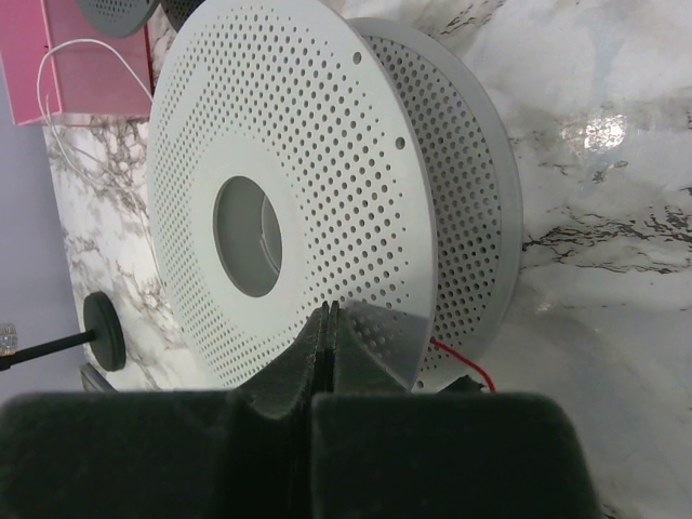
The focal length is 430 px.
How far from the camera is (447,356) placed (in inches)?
7.57

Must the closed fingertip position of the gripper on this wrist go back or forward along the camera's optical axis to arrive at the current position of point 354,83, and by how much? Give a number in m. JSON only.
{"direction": "back", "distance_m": 0.020}

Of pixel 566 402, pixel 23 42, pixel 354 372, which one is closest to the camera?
pixel 354 372

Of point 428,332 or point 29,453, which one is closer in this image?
point 29,453

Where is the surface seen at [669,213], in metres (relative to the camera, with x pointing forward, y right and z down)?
(0.135, 0.103, -0.016)

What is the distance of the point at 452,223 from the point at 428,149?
33mm

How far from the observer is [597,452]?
0.541 feet

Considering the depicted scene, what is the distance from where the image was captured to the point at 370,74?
12.4cm

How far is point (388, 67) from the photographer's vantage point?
0.621ft

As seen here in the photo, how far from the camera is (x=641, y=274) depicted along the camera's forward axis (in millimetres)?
144

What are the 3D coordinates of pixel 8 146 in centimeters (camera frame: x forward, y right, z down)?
(63.9, -51.9, -17.6)

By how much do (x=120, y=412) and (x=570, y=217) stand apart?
16.1 centimetres

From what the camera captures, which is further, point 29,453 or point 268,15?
point 268,15

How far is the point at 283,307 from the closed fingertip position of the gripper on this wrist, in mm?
32

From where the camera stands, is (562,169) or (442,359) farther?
(442,359)

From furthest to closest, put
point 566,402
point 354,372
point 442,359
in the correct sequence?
point 442,359 > point 566,402 > point 354,372

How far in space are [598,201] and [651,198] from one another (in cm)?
1.6

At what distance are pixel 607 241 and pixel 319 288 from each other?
0.104 m

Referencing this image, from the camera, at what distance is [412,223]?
122 millimetres

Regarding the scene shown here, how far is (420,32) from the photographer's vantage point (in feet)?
0.592

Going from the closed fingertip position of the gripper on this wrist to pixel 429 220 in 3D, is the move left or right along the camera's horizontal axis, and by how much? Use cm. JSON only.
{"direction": "right", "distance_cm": 2.8}

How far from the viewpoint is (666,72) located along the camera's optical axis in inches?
5.09

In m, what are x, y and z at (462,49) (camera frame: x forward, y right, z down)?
(0.172, 0.046, -0.087)

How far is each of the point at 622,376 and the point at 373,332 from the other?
9.4 centimetres

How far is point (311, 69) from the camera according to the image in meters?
0.139

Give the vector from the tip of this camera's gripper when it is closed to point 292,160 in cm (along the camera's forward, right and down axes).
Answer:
(0.4, -1.4, -5.6)

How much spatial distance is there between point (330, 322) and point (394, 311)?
2.0 cm
